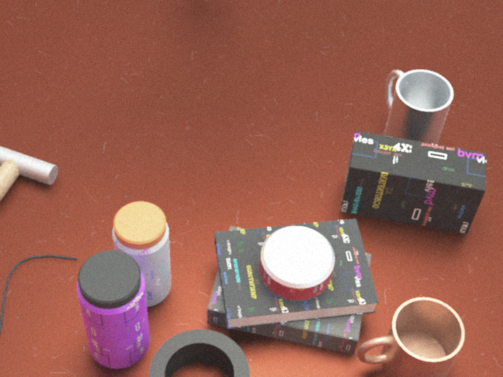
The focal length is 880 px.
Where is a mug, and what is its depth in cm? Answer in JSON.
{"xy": [420, 336], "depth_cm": 105.3}
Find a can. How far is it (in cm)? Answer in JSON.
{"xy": [296, 263], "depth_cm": 100.1}
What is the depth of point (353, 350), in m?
1.032
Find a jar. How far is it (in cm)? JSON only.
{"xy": [145, 246], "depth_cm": 96.1}
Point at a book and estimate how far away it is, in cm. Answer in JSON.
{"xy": [273, 309], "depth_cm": 100.4}
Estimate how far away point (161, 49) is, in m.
1.334
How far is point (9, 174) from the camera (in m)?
1.147
